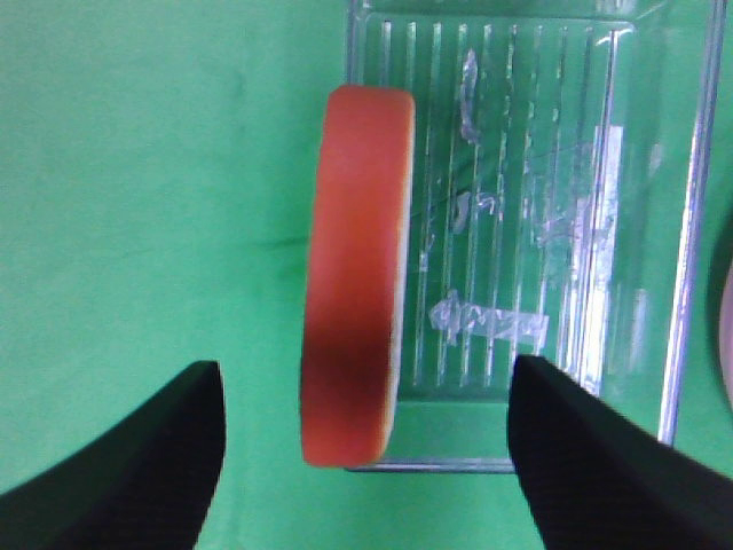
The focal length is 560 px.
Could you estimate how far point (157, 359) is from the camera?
25.9 cm

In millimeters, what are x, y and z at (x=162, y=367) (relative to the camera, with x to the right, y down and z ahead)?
(-92, 54, 260)

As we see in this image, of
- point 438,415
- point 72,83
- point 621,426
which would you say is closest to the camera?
point 621,426

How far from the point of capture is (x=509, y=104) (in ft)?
0.82

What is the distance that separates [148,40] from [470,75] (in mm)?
138

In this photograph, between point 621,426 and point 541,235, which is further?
point 541,235

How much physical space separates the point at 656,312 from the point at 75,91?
278 mm

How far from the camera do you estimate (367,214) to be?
119 millimetres

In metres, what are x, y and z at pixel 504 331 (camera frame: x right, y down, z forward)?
(0.065, 0.038, 0.263)

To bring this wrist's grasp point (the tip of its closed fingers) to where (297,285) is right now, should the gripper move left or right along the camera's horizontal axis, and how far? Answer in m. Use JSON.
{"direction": "left", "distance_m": 0.031}

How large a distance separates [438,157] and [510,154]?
0.106ft

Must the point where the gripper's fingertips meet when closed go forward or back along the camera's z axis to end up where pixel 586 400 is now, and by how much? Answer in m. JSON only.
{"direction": "back", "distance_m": 0.023}

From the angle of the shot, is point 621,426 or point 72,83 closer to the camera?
point 621,426

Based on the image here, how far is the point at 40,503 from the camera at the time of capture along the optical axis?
2.70 inches

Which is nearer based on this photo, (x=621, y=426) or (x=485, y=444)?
(x=621, y=426)

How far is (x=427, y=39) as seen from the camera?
245mm

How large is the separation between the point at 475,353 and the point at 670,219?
10.7 cm

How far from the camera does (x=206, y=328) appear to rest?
0.26 metres

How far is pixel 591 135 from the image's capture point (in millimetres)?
253

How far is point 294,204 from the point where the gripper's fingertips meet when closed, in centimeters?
14.5

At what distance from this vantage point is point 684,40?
24.9 centimetres

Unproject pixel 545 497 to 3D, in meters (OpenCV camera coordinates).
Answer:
(0.033, 0.045, 0.102)

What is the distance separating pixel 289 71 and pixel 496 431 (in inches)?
7.55

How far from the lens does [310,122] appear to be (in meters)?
0.25

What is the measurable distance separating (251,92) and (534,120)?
0.12 metres

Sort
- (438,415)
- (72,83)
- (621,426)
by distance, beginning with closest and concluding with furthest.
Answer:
(621,426) → (72,83) → (438,415)

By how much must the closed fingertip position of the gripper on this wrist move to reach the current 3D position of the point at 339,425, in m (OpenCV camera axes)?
(-0.005, 0.007, 0.004)
